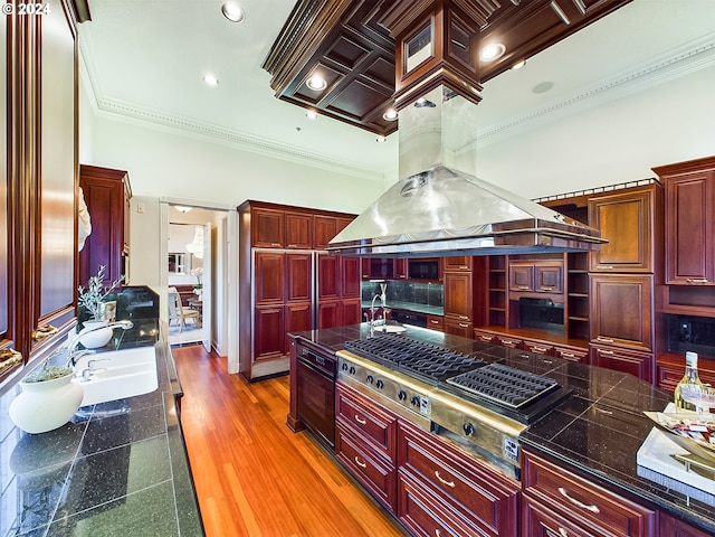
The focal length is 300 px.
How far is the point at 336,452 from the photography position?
7.36 ft

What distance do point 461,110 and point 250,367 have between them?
3.74 m

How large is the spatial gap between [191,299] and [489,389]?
28.2 feet

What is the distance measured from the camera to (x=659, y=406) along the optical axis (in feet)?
4.33

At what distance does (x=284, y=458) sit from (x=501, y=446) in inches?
74.7

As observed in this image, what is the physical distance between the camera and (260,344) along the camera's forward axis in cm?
397

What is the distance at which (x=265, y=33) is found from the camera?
7.80ft

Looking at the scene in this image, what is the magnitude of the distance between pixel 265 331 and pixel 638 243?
4128 millimetres

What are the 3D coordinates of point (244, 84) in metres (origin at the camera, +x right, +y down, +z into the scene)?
(-1.17, -1.90, 3.06)

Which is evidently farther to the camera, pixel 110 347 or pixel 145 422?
pixel 110 347

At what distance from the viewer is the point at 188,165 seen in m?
3.99

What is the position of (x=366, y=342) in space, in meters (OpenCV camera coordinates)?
(0.07, 0.57, 2.26)

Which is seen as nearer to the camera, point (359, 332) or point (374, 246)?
point (374, 246)

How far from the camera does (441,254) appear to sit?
2426mm

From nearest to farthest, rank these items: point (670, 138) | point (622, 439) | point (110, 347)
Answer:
point (622, 439) → point (110, 347) → point (670, 138)

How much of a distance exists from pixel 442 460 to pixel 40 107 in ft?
6.34

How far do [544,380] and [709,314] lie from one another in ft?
6.73

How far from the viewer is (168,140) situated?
3.84 m

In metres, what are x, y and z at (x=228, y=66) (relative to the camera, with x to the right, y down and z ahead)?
(-1.21, -1.89, 2.78)

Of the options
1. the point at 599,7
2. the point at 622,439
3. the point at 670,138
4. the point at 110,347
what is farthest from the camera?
the point at 670,138

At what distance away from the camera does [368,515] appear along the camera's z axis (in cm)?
190

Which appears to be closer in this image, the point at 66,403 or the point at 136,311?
the point at 66,403

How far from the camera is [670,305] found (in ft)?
8.52
